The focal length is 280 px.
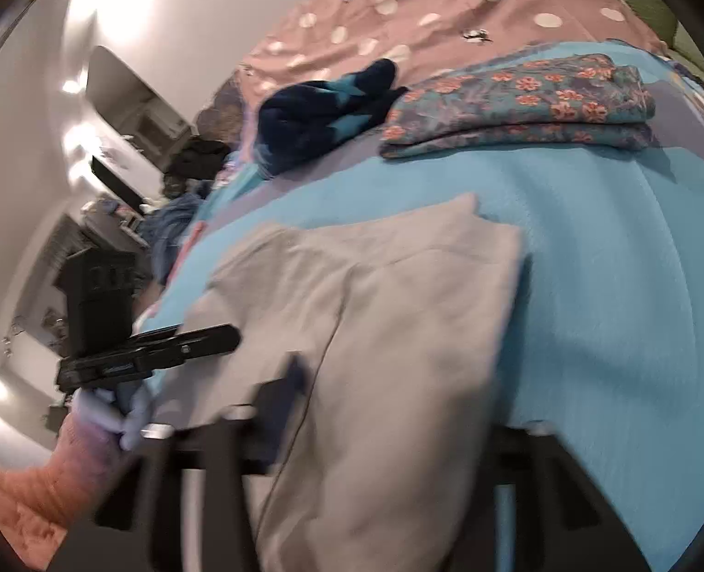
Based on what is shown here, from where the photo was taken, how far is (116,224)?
3.141 meters

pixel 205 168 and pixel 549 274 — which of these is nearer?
pixel 549 274

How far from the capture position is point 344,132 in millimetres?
297

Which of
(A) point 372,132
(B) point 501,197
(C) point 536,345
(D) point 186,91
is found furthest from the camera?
(D) point 186,91

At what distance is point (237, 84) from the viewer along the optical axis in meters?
1.004

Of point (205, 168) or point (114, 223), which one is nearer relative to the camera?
point (205, 168)

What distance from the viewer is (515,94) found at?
13.8 centimetres

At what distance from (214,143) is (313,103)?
1.178 metres

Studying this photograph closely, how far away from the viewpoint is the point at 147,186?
2.534 meters

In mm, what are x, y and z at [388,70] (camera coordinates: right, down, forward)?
(47, -274, 282)

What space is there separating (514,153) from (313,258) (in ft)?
0.469

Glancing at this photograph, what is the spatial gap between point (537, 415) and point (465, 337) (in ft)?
0.131

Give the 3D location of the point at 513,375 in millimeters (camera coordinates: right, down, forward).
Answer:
(58, 32, 87)

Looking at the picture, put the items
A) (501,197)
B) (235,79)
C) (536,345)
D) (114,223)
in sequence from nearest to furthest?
(536,345), (501,197), (235,79), (114,223)

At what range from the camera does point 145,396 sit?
0.603 ft

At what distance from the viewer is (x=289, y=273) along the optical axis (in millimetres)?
174

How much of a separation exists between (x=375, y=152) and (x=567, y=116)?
16.6cm

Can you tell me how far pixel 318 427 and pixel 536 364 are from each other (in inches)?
3.45

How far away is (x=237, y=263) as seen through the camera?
0.195 meters

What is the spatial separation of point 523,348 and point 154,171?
3392 mm

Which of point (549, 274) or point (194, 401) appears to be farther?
point (194, 401)

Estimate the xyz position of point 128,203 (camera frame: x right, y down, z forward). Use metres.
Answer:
(-3.242, -1.194, 3.047)

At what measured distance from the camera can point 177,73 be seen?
112.1 centimetres
